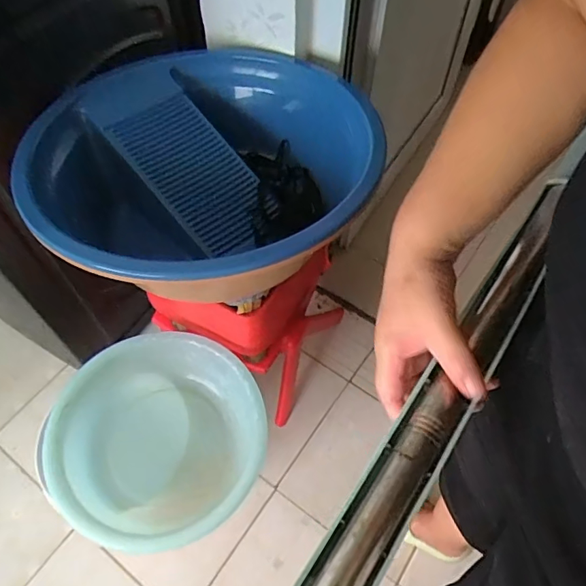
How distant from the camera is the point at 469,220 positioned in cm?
34.1

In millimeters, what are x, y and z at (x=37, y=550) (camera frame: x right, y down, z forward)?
(-533, 537, 1015)

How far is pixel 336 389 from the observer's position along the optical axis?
1.212 metres

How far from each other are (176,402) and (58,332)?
1.069ft

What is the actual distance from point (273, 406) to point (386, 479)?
871 mm

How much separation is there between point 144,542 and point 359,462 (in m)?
0.613

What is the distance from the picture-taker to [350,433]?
1.181m

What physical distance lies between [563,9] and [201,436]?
0.767 m

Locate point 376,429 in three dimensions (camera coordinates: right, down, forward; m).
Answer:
(0.204, 0.334, 1.191)

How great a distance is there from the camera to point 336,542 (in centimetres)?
28.5

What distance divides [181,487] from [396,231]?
0.628 m

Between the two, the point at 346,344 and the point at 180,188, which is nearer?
the point at 180,188

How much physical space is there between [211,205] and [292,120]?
0.722ft

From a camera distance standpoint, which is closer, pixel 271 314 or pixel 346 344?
pixel 271 314

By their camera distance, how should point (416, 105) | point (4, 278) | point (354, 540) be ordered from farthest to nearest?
point (416, 105) > point (4, 278) > point (354, 540)

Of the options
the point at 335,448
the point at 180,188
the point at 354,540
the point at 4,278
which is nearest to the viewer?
the point at 354,540

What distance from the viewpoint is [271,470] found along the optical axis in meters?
1.099

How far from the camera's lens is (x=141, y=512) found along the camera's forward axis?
74.9cm

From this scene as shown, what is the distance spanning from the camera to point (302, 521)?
1.058 metres

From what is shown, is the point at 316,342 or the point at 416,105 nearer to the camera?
the point at 316,342

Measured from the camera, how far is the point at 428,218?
1.109 ft

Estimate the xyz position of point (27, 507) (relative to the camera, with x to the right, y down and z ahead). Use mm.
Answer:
(-577, 466, 1058)

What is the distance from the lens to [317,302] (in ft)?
4.358
